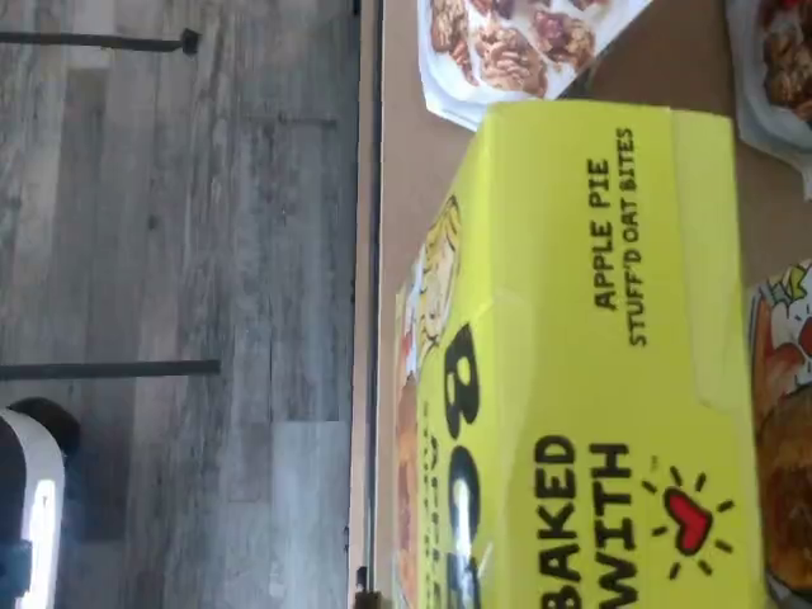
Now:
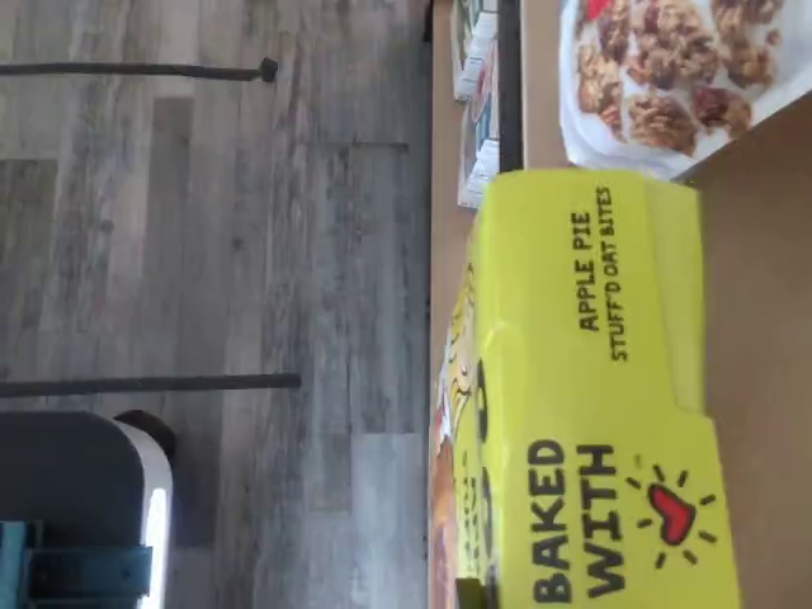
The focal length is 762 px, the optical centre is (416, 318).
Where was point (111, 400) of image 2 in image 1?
[14, 386]
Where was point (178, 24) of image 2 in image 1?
out of view
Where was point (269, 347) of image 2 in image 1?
[186, 331]
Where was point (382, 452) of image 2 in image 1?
[305, 440]
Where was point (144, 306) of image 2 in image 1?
[51, 287]
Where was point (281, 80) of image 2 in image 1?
[202, 52]
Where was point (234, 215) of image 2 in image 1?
[150, 192]
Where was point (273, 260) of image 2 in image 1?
[192, 240]
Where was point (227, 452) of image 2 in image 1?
[140, 441]
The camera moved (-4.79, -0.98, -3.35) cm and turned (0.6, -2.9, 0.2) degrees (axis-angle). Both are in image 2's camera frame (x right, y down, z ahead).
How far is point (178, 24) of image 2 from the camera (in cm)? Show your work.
Match in image 1: out of view, so can't triangulate
Estimated depth ≈ 116.1 cm
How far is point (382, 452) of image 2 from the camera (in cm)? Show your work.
Match in image 1: (305, 440)
Lens distortion: small
Corrected for the turn = (305, 440) rotated by (-0.6, 2.9, -0.2) degrees = (344, 448)
Parallax in x = 344 − 382 = -38 px
Pixels from centre = 344 − 416 = -72 px
Depth = (focal length × move right − pixels from centre × move ahead) ÷ parallax = (762 × (-4.79) − (-72) × (-3.35)) ÷ (-38) = (-3649.98 − 241.2) ÷ (-38) = -3891.18 ÷ (-38) = 102.4 cm
